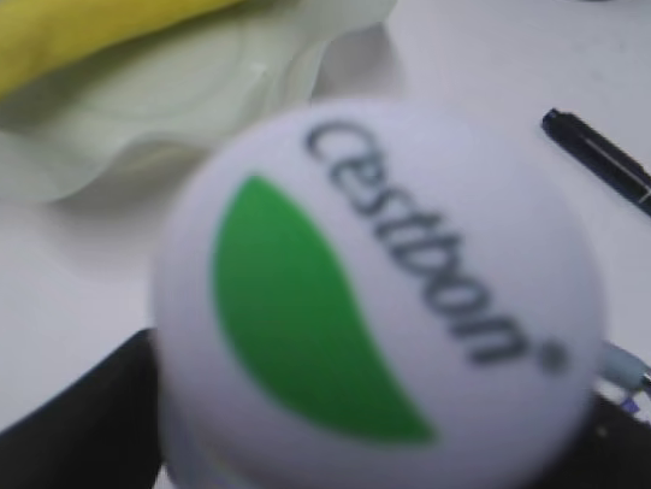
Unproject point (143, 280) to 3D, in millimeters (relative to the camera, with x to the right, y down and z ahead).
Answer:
(-67, 13, 219)

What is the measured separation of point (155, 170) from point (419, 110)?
0.372ft

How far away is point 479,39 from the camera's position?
0.269 metres

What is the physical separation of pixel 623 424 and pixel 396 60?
207 mm

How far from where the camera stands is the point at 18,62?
212 millimetres

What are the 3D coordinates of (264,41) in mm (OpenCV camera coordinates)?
(-28, -91, 261)

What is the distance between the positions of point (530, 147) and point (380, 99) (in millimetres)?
65

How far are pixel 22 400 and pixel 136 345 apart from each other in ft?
0.397

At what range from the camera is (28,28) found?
211mm

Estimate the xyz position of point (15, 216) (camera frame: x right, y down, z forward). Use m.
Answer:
(-0.120, -0.011, 0.228)

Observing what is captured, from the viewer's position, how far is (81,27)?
224 mm

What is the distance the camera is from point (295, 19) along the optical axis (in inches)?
10.10

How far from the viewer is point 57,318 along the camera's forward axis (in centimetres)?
21.3

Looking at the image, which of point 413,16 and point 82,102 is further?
point 413,16

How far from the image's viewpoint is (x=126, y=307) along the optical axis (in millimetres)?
215

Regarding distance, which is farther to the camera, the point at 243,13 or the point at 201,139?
the point at 243,13

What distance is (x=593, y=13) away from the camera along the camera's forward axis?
276 millimetres

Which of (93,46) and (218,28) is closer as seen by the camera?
(93,46)

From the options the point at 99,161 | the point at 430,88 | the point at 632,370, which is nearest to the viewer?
the point at 632,370

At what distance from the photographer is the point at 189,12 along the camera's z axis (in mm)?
248

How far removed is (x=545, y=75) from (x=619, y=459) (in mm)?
219

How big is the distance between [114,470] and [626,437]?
74 millimetres

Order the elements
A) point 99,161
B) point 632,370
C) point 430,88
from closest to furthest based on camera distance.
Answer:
point 632,370, point 99,161, point 430,88
